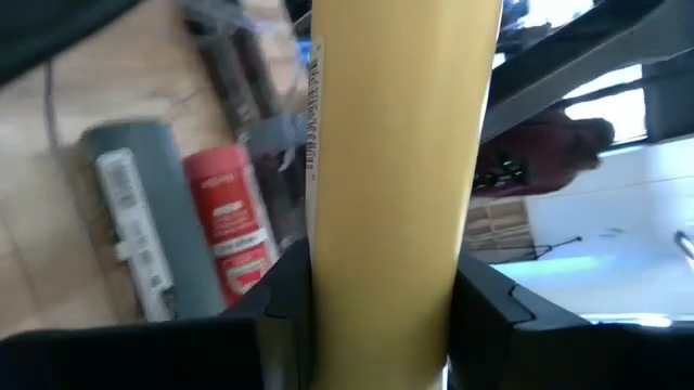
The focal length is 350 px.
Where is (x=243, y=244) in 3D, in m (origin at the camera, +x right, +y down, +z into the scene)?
(-0.081, 0.035, 0.267)

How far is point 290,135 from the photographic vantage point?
36.9 cm

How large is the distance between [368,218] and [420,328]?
0.03m

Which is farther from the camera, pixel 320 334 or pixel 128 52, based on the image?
pixel 128 52

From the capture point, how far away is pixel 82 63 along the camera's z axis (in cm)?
23.2

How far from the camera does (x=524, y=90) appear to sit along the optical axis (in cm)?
26.8

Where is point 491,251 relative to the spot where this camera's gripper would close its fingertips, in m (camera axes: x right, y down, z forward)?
(1.885, 0.693, 4.547)

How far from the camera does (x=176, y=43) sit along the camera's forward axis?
0.30 meters

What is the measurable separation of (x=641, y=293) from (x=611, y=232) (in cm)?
68.0

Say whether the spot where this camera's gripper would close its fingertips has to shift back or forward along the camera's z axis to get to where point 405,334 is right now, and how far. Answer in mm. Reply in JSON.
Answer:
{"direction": "back", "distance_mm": 34}

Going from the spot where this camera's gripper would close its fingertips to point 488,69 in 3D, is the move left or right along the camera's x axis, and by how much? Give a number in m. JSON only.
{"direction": "right", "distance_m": 0.018}

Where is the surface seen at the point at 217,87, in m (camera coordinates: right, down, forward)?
(-0.126, -0.106, 0.335)

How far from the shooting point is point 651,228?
12.059 ft

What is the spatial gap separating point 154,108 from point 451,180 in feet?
0.91

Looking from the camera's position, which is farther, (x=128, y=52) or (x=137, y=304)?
(x=128, y=52)

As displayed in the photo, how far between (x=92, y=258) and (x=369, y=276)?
21.7 centimetres

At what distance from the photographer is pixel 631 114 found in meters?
3.69

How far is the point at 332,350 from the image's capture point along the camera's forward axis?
0.260ft

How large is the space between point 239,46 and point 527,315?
14.80 inches

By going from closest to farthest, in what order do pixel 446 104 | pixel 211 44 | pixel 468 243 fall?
pixel 446 104, pixel 211 44, pixel 468 243

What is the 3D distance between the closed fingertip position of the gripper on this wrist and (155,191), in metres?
0.16

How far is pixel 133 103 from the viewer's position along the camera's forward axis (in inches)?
10.20

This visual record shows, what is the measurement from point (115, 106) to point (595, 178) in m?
4.64

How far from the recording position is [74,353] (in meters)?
0.04

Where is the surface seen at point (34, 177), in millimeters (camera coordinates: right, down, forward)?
(-178, -12, 197)

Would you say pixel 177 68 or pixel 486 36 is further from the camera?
pixel 177 68

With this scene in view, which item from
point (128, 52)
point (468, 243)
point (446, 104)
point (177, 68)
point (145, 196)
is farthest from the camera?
point (468, 243)
